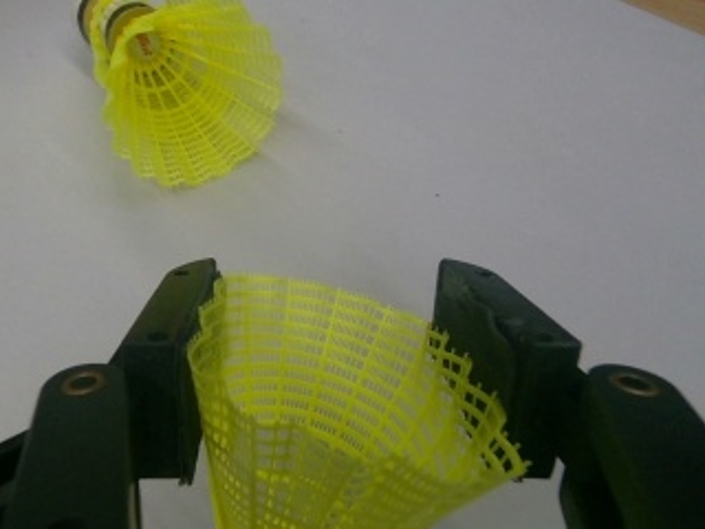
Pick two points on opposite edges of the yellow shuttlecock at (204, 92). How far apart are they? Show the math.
True span ≈ 6.4 cm
Opposite edges: (109, 92), (280, 92)
Apparent span = 280 − 109 = 171 px
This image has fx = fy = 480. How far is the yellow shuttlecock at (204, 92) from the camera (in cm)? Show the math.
Depth = focal length × true span ÷ apparent span = 480 × 6.4 ÷ 171 = 18.0 cm
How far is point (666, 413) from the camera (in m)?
0.06
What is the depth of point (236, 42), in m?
0.18
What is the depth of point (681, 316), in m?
0.16
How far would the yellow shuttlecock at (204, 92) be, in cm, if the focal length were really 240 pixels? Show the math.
Depth = focal length × true span ÷ apparent span = 240 × 6.4 ÷ 171 = 9.0 cm
